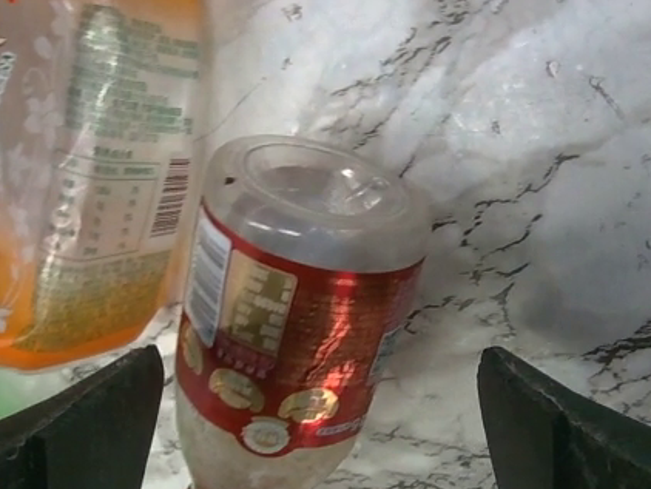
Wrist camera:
Camera-to-surface at <392, 301> range (m)? Leave out the unit. -> 0.140
Find which of the surface at <289, 261> and the surface at <350, 412> lies farther from the camera. -> surface at <350, 412>
Please tell me the depth of the surface at <275, 207> as seen from the camera. Give it in m. Leave out the unit. -> 0.130
From the surface at <289, 261>, how far is the surface at <408, 8> (m)? Leave out the unit. -> 0.075
quick q: the surface at <273, 185> under 0.06 m from the cam? -> No
Between the surface at <350, 412> and the surface at <392, 301>, what's the distance (m)? Leave out the unit. -> 0.034
How much distance separates the camera from the surface at <408, 8> (m)? Leave out the unit. -> 0.157
